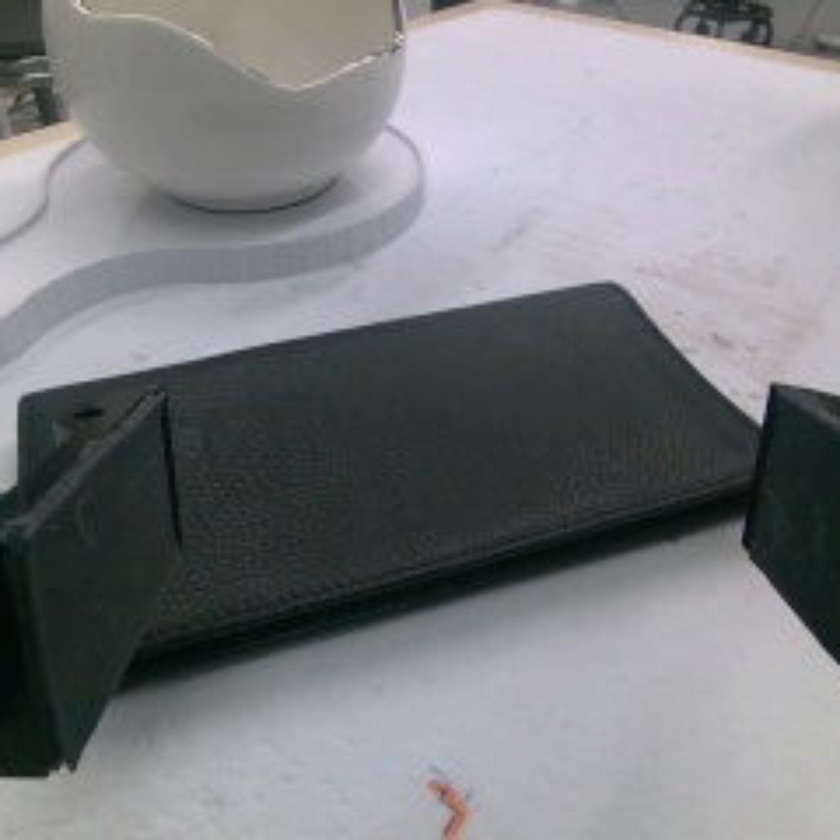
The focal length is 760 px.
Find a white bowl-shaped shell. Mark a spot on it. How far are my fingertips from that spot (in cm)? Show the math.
Where the fingertips would meet: at (460, 470), depth ≈ 11.4 cm
White bowl-shaped shell: at (229, 96), depth ≈ 24.9 cm
Forward = object depth - fingertip depth = 24.9 - 11.4 = 13.5 cm
Right of the fingertips ≈ -6.5 cm
Down from the fingertips ≈ -11.4 cm
Total distance = √(forward² + right² + down²) = √(13.5² + (-6.5)² + (-11.4)²) = 18.8 cm
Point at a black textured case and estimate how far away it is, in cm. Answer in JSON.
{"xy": [418, 456], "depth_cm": 19.3}
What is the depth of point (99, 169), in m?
0.34
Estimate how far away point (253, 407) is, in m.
0.21
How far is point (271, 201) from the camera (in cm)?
29.7
